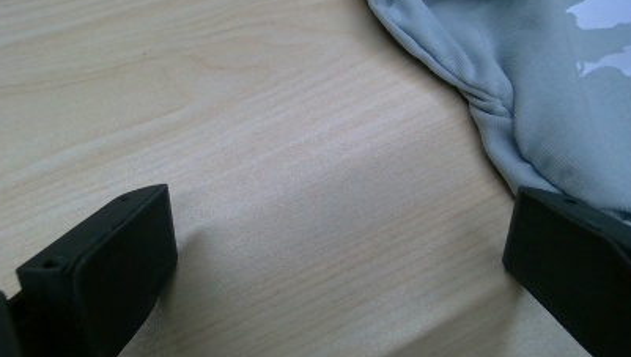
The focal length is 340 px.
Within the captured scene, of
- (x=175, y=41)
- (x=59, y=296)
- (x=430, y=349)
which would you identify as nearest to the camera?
(x=59, y=296)

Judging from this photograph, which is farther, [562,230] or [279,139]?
[279,139]

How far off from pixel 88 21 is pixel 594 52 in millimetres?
197

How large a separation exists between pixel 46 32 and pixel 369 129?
0.442 ft

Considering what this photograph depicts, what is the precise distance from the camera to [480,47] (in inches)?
4.78

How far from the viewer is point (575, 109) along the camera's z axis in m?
0.10

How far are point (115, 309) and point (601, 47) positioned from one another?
0.17m

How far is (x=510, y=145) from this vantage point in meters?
0.10

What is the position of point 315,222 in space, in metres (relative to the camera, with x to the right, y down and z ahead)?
(0.000, 0.013, 0.101)

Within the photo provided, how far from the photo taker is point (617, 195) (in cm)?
8.9

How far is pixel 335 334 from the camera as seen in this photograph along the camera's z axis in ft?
0.29

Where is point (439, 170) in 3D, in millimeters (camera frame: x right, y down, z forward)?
(39, -2, 109)

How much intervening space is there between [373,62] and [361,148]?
0.04 meters

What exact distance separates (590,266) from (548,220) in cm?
1.2

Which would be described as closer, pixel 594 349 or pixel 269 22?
pixel 594 349

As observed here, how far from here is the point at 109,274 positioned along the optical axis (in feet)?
0.20

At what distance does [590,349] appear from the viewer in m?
0.07

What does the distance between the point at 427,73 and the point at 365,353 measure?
0.10 m

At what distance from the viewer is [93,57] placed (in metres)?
0.13

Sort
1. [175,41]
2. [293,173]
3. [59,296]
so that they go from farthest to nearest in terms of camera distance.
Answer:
[175,41], [293,173], [59,296]

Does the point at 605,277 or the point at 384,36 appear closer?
the point at 605,277

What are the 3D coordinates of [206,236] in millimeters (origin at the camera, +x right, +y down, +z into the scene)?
(-31, 17, 98)

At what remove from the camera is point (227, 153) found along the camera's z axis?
0.11m
